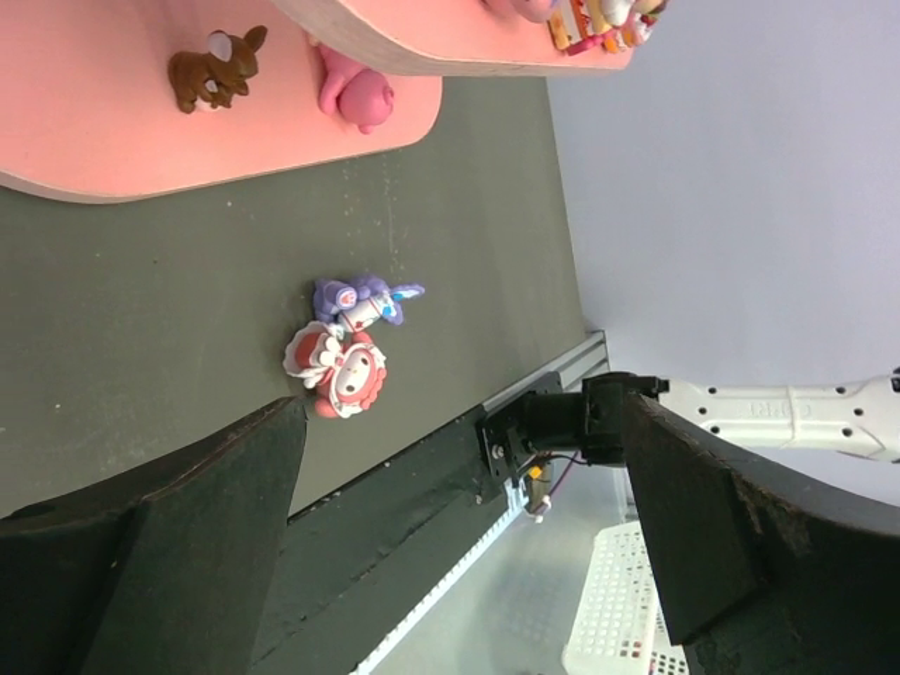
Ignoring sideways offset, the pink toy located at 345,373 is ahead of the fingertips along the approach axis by 12.1 centimetres.
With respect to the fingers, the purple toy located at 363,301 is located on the left.
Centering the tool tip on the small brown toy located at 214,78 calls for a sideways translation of 11.7 centimetres left.
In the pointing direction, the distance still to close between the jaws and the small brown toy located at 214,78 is 17.6 centimetres.
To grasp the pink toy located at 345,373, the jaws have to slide left.
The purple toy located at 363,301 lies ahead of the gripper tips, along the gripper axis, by 16.6 centimetres.
